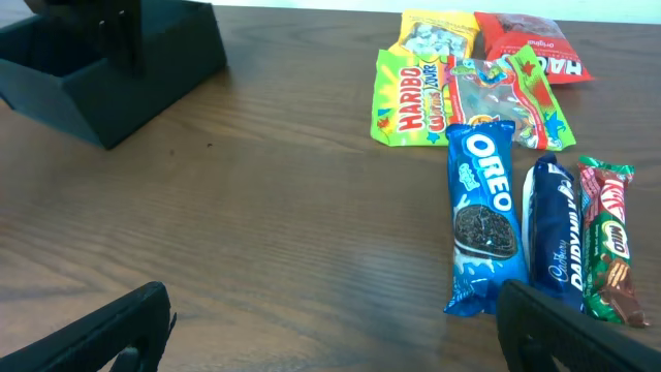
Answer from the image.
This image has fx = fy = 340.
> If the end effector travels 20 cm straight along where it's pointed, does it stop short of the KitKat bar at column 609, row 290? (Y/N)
N
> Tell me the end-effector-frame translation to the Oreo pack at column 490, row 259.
right: 9.5 cm / down: 5.1 cm / forward: 8.9 cm
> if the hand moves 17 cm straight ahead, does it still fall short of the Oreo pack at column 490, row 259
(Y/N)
N
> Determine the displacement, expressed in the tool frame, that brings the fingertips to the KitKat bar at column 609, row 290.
right: 17.5 cm / down: 7.5 cm / forward: 9.0 cm
